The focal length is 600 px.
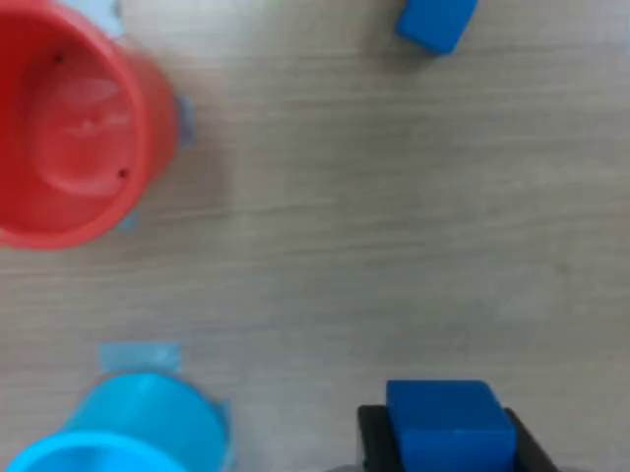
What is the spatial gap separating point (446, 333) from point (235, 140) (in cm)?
14.8

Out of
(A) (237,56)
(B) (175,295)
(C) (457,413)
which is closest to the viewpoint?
(C) (457,413)

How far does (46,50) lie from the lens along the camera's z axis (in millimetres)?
276

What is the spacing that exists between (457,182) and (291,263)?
0.092 m

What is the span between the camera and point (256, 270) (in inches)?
12.29

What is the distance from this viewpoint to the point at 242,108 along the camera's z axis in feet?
0.950

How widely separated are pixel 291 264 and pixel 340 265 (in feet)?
0.082

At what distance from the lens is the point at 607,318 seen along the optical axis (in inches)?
12.30

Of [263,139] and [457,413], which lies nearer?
[457,413]

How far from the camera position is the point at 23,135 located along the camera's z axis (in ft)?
0.940

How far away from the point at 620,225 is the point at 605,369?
0.257 feet

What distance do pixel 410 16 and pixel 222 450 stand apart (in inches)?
9.17

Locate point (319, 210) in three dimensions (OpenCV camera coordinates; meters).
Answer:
(0.003, -0.014, 0.302)

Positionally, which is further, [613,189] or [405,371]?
[405,371]

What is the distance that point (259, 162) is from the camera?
0.973 feet

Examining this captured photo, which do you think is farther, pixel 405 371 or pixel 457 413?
pixel 405 371

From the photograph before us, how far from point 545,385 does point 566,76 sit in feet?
0.526

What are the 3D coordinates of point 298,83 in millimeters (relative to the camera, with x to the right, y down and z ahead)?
(-7, -73, 285)

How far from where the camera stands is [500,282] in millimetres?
309

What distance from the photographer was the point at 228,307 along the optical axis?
0.318m

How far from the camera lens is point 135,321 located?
12.70 inches

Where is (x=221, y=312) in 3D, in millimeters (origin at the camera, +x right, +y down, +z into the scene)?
(-49, 40, 319)

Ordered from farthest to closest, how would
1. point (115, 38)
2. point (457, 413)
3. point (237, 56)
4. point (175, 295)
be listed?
1. point (175, 295)
2. point (237, 56)
3. point (115, 38)
4. point (457, 413)
